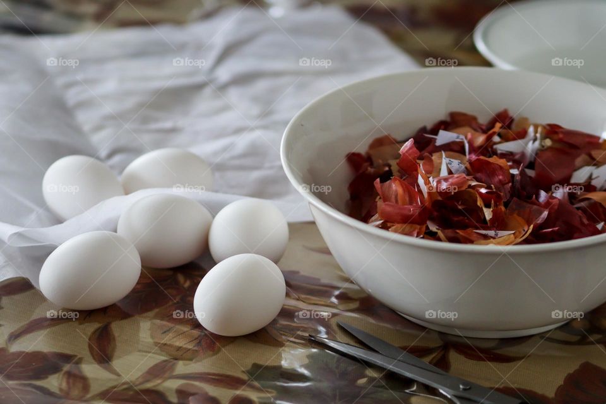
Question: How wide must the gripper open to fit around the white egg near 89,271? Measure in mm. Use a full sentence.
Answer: Width-wise, the white egg near 89,271 comes in at 43 millimeters.

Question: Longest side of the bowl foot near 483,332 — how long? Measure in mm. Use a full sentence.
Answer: The longest visible dimension of the bowl foot near 483,332 is 95 millimeters.

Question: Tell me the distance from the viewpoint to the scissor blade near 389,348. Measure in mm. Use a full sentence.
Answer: The scissor blade near 389,348 lies at roughly 519 millimeters from the camera.

